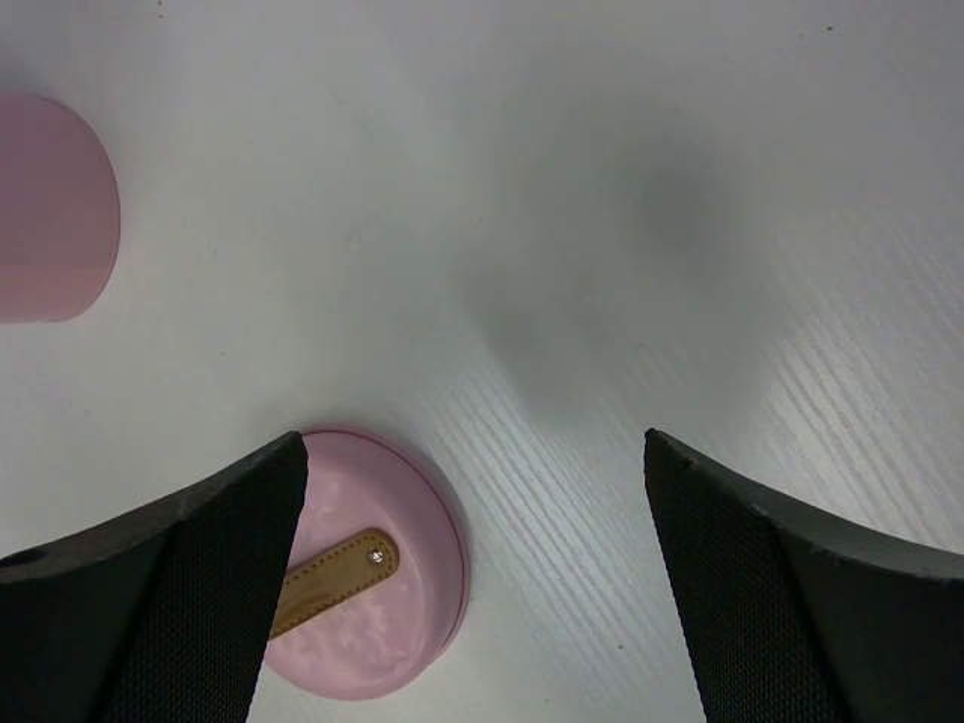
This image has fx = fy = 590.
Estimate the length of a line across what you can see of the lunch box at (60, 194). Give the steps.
True size ≈ 9.6 cm
Endpoints: (60, 104), (60, 320)
Size in the image = 320 - 104 = 216 px
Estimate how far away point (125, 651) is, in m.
0.074
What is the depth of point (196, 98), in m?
0.242
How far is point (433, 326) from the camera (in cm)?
21.9
